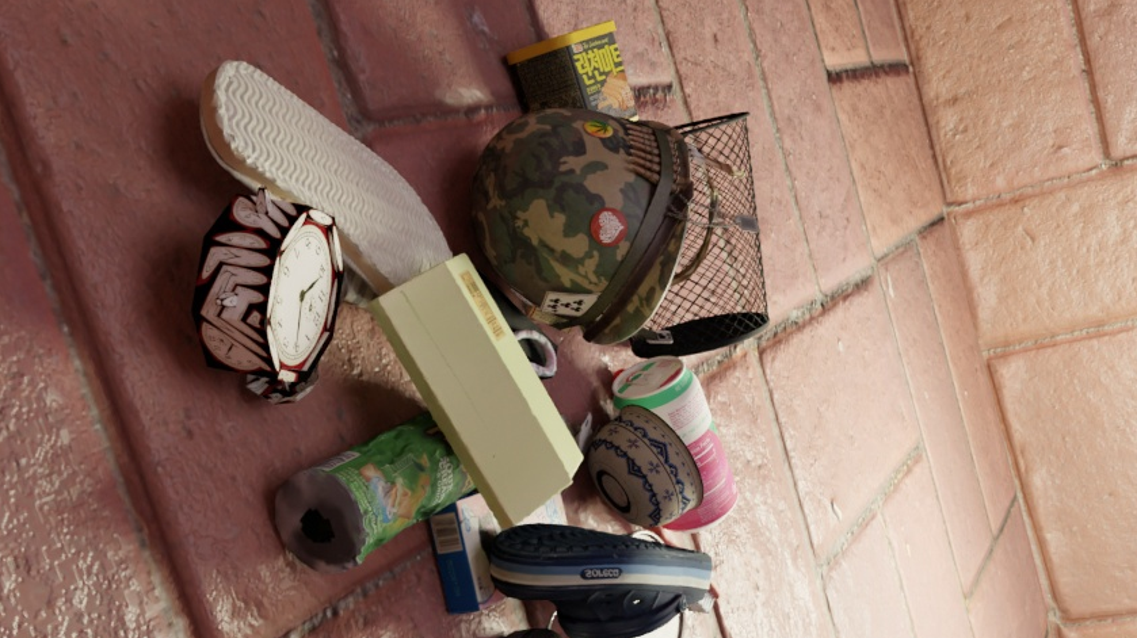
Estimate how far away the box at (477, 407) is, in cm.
90.0
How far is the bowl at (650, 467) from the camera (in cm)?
114.3
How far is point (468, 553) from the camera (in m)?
0.986
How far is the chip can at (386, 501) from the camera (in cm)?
87.9
